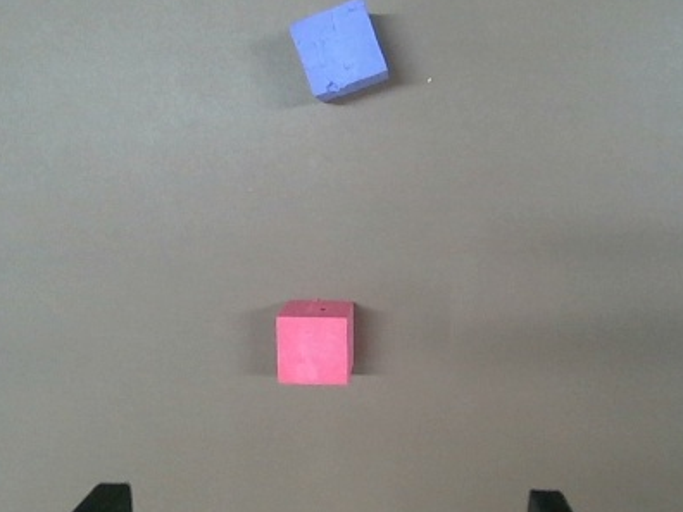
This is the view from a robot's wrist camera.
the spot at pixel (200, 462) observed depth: 0.650 metres
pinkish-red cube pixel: (313, 343)
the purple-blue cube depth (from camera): 0.521 metres
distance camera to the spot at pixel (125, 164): 0.610 metres
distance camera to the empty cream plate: Not in frame
